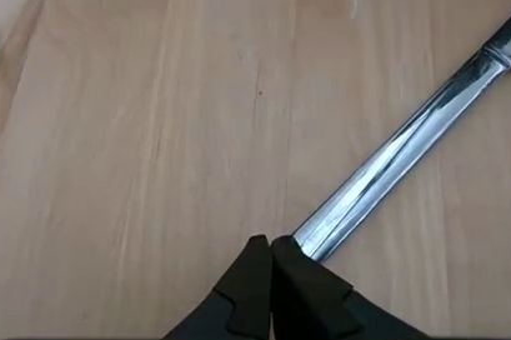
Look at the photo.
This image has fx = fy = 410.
Measured against the claw, the slim handle at 356,198 lies right.
Only counting the approach direction, the slim handle at 356,198 is forward of the fingertip plane by 0.7 centimetres.
The TCP, moving up or down in the tool frame to center on the slim handle at 356,198, needs to go 1.3 centimetres up.
